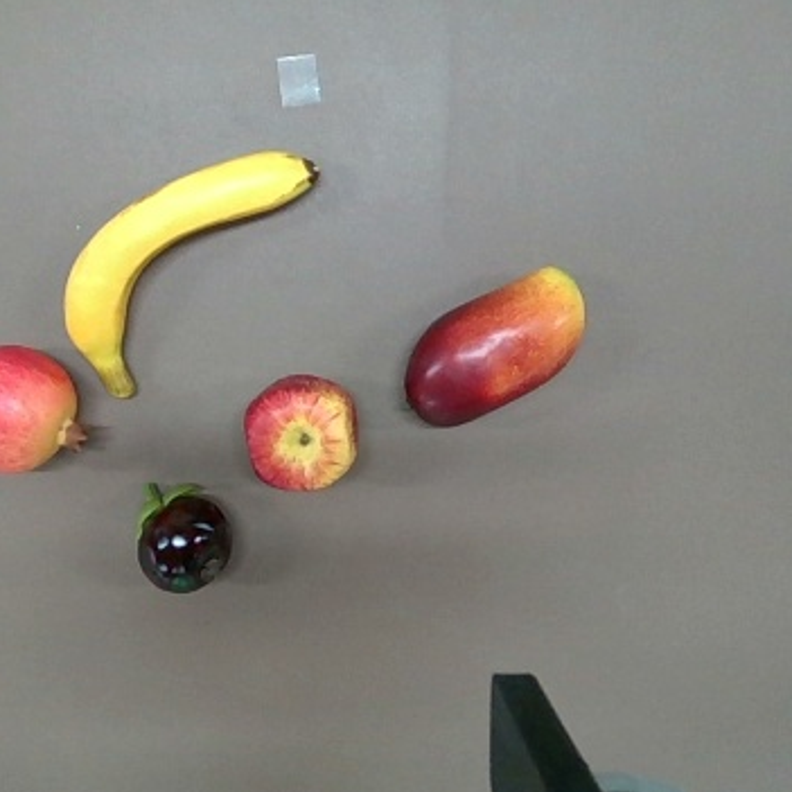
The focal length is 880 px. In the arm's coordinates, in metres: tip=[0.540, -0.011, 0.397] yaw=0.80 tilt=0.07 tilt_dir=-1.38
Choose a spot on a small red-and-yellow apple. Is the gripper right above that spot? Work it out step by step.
Small red-and-yellow apple: at (298, 423)
Spot straight below the gripper: (301, 383)
Offset right in the image ≈ -0.001 m
Offset up in the image ≈ -0.020 m
Image right, in the arm's axes = (cos(yaw), sin(yaw)) = (cos(0.80), sin(0.80)) = (0.697, 0.717)
Image up, in the arm's axes = (-sin(yaw), cos(yaw)) = (-0.717, 0.697)
Move = offset right × image right + offset up × image up = -0.001 × (0.697, 0.717) + (-0.020) × (-0.717, 0.697) = (0.014, -0.015) m
Target = tip + move = (0.540, -0.011) + (0.014, -0.015) = (0.554, -0.026) m
Distance to move = √(0.014² + (-0.015)²) = 0.021 m
Lined up (within 0.02 m)? 0.021 ≥ 0.02, so no
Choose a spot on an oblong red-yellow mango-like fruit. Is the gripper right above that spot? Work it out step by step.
Oblong red-yellow mango-like fruit: at (508, 339)
Spot straight below the gripper: (301, 383)
Offset right in the image ≈ 0.119 m
Offset up in the image ≈ 0.025 m
Image right, in the arm's axes = (cos(yaw), sin(yaw)) = (cos(0.80), sin(0.80)) = (0.697, 0.717)
Image up, in the arm's axes = (-sin(yaw), cos(yaw)) = (-0.717, 0.697)
Move = offset right × image right + offset up × image up = 0.119 × (0.697, 0.717) + 0.025 × (-0.717, 0.697) = (0.065, 0.103) m
Target = tip + move = (0.540, -0.011) + (0.065, 0.103) = (0.605, 0.092) m
Distance to move = √(0.065² + 0.103²) = 0.122 m
Lined up (within 0.02 m)? 0.122 ≥ 0.02, so no
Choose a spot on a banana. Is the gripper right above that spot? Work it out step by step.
Banana: at (238, 188)
Spot straight below the gripper: (301, 383)
Offset right in the image ≈ -0.037 m
Offset up in the image ≈ 0.115 m
Image right, in the arm's axes = (cos(yaw), sin(yaw)) = (cos(0.80), sin(0.80)) = (0.697, 0.717)
Image up, in the arm's axes = (-sin(yaw), cos(yaw)) = (-0.717, 0.697)
Move = offset right × image right + offset up × image up = -0.037 × (0.697, 0.717) + 0.115 × (-0.717, 0.697) = (-0.108, 0.054) m
Target = tip + move = (0.540, -0.011) + (-0.108, 0.054) = (0.432, 0.043) m
Distance to move = √((-0.108)² + 0.054²) = 0.121 m
Lined up (within 0.02 m)? 0.121 ≥ 0.02, so no
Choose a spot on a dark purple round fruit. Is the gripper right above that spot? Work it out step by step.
Dark purple round fruit: at (183, 547)
Spot straight below the gripper: (301, 383)
Offset right in the image ≈ -0.073 m
Offset up in the image ≈ -0.099 m
Image right, in the arm's axes = (cos(yaw), sin(yaw)) = (cos(0.80), sin(0.80)) = (0.697, 0.717)
Image up, in the arm's axes = (-sin(yaw), cos(yaw)) = (-0.717, 0.697)
Move = offset right × image right + offset up × image up = -0.073 × (0.697, 0.717) + (-0.099) × (-0.717, 0.697) = (0.020, -0.121) m
Target = tip + move = (0.540, -0.011) + (0.020, -0.121) = (0.560, -0.132) m
Distance to move = √(0.020² + (-0.121)²) = 0.123 m
Lined up (within 0.02 m)? 0.123 ≥ 0.02, so no
